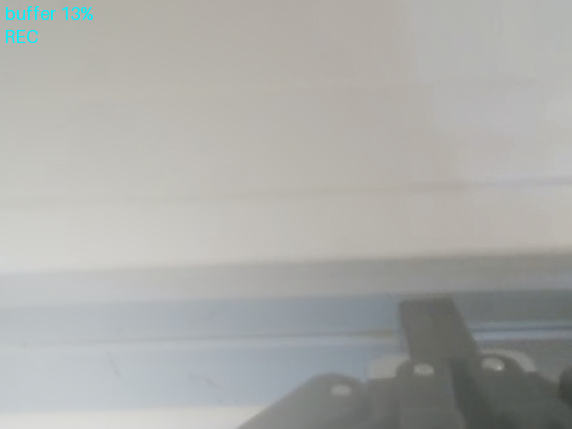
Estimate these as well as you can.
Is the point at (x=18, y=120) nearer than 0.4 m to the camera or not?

Yep.

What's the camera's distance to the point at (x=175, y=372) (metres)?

Approximately 0.494 m.

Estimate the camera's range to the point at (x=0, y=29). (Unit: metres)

I'd estimate 0.249 m.

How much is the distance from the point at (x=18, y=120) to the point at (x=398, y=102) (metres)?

~0.115 m

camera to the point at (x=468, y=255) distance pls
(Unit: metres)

About 0.218 m from the camera.

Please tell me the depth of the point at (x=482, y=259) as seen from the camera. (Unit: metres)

Estimated at 0.220 m.

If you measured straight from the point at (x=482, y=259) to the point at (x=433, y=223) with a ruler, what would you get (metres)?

roughly 0.017 m

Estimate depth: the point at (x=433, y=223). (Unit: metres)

Approximately 0.219 m.

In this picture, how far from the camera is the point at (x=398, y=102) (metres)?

0.230 m.

